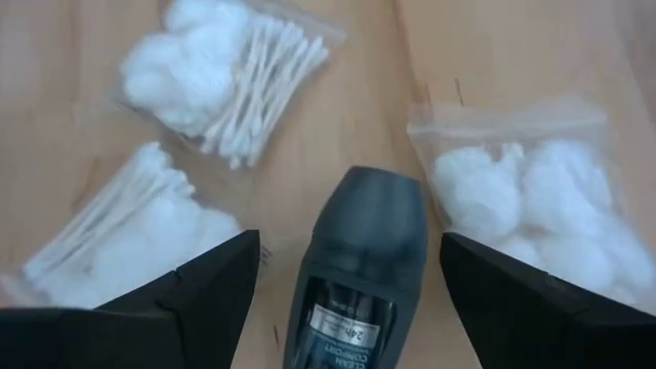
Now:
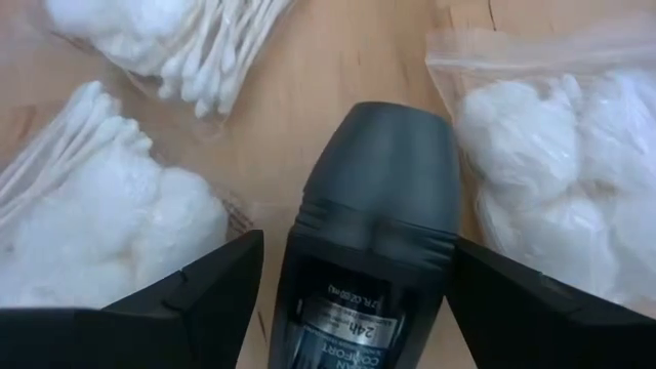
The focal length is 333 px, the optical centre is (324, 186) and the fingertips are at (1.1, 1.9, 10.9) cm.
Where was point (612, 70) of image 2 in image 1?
[548, 139]
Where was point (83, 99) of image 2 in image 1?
[146, 156]
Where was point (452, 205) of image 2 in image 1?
[421, 242]
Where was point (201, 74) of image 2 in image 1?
[235, 136]
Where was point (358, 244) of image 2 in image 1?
[353, 269]
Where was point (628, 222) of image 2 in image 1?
[556, 257]
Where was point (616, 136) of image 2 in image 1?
[548, 191]
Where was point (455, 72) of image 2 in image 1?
[429, 139]
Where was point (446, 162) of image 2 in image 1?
[416, 212]
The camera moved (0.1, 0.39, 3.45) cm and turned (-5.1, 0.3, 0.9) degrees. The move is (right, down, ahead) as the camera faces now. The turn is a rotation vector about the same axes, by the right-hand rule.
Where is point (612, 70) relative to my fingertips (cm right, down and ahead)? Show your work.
In image 1: (548, 139)
Lens distortion: small
With the camera's turn undone = (548, 139) rotated by (5.1, -0.3, -0.9) degrees = (548, 105)
Disparity in x = 548 - 612 = -64 px
Pixels from centre = 548 - 324 = 224 px
Depth = (focal length · move right - pixels from centre · move ahead) / disparity = (333 · 0.1 - 224 · 3.45) / (-64) = (33.3 - 772.8) / (-64) = -739.5 / (-64) = 11.6 cm
Right of the camera ≈ 10.2 cm
Down from the camera ≈ -4.1 cm
From the fingertips = (right, down, depth) - fingertips = (10.2, -4.1, 11.6) - (1.1, 1.9, 10.9) = (9.1, -6.0, 0.7) cm
Between the fingers? no
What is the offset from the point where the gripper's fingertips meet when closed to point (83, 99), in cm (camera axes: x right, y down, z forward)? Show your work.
In image 1: (146, 156)
Lens distortion: small
With the camera's turn undone = (146, 156) rotated by (5.1, -0.3, -0.9) degrees = (141, 129)
Disparity in x = 141 - 83 = 58 px
Pixels from centre = 141 - 324 = -183 px
Depth = (focal length · move right - pixels from centre · move ahead) / disparity = (333 · 0.1 - (-183) · 3.45) / 58 = (33.3 - (-631.35)) / 58 = 664.65 / 58 = 11.5 cm
Right of the camera ≈ -8.5 cm
Down from the camera ≈ -3.0 cm
From the fingertips = (right, down, depth) - fingertips = (-8.5, -3.0, 11.5) - (1.1, 1.9, 10.9) = (-9.6, -4.9, 0.6) cm
Between the fingers? no
